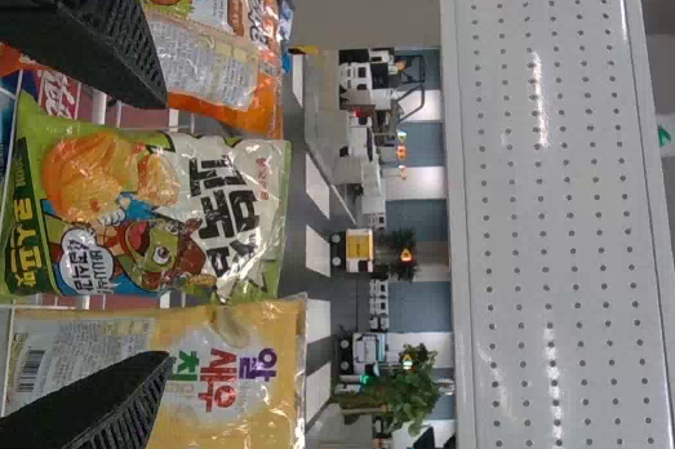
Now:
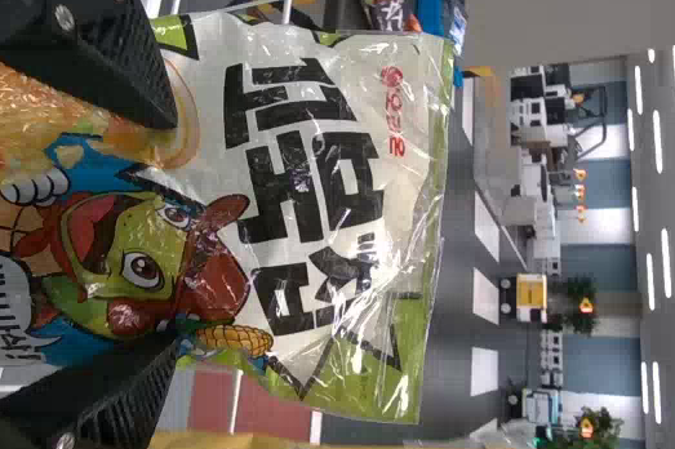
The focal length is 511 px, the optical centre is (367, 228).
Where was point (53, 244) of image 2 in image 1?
[121, 242]
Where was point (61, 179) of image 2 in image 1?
[122, 213]
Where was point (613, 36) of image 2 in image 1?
[416, 31]
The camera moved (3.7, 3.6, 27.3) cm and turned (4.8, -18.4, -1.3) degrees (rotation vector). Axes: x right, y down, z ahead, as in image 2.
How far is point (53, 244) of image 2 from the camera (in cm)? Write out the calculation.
Same point in image 1: (121, 242)
Lens distortion: small
Corrected for the turn = (121, 242) rotated by (-4.8, 18.4, 1.3) degrees = (300, 279)
Disparity in x = 300 - 53 = 247 px
Pixels from centre = 300 - 367 = -67 px
Depth = (focal length × move right - pixels from centre × move ahead) / disparity = (511 × 3.7 - (-67) × 27.3) / 247 = (1890.7 - (-1829.1)) / 247 = 3719.8 / 247 = 15.1 cm
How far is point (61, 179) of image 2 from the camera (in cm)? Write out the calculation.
Same point in image 1: (122, 213)
Lens distortion: small
Corrected for the turn = (122, 213) rotated by (-4.8, 18.4, 1.3) degrees = (302, 252)
Disparity in x = 302 - 61 = 241 px
Pixels from centre = 302 - 367 = -65 px
Depth = (focal length × move right - pixels from centre × move ahead) / disparity = (511 × 3.7 - (-65) × 27.3) / 241 = (1890.7 - (-1774.5)) / 241 = 3665.2 / 241 = 15.2 cm
